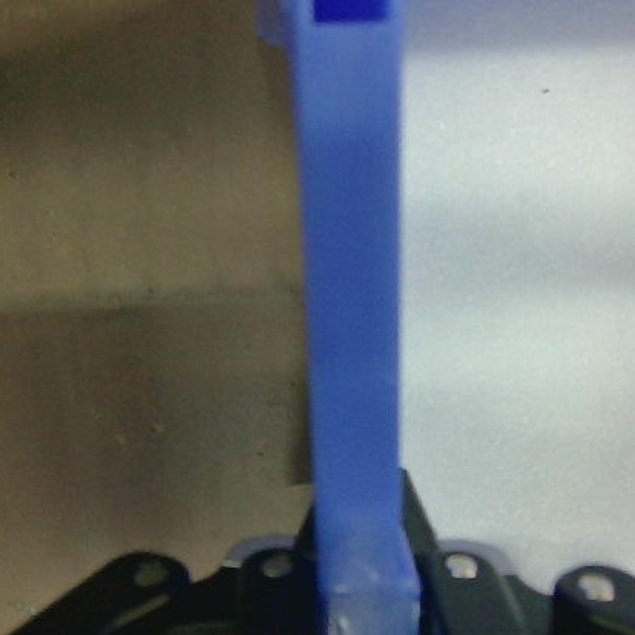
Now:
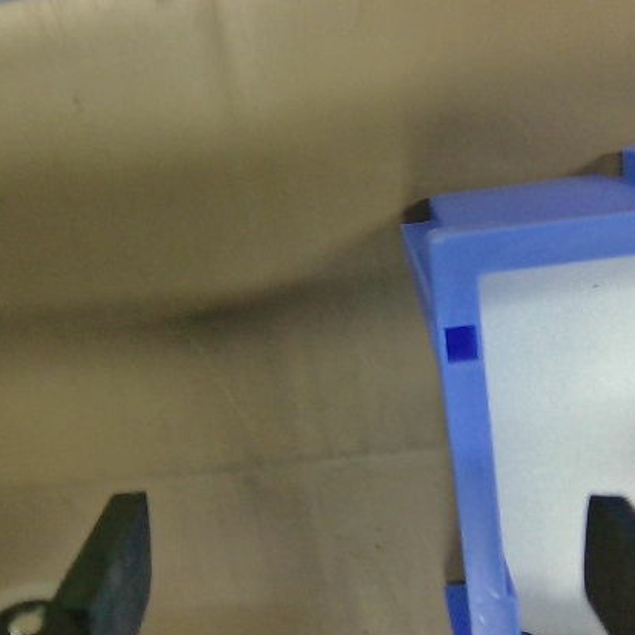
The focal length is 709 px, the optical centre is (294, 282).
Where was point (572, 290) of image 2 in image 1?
[479, 69]
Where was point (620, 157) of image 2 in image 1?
out of view
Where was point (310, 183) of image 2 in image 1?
out of view
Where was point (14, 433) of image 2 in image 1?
out of view
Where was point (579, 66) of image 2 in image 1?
out of view
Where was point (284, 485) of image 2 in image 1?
[17, 334]
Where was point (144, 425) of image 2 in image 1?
out of view
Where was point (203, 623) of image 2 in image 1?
out of view
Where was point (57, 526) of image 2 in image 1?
out of view
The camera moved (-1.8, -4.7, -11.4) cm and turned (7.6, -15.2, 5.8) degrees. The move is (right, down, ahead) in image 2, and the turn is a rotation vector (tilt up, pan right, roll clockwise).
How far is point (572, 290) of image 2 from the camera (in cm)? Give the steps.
In image 1: (479, 69)
Lens distortion: small
Without the rotation = (479, 69) rotated by (-7.6, 15.2, -5.8) degrees = (669, 123)
Disparity in y = 123 - 290 = -167 px
Pixels from centre = 123 - 282 = -159 px
Depth = (focal length × move down - pixels from centre × move ahead) / disparity = (709 × (-4.7) - (-159) × (-11.4)) / (-167) = (-3332.3 - 1812.6) / (-167) = -5144.9 / (-167) = 30.8 cm
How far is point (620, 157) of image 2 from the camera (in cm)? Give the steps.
In image 1: out of view, so can't triangulate
Depth ≈ 30.0 cm
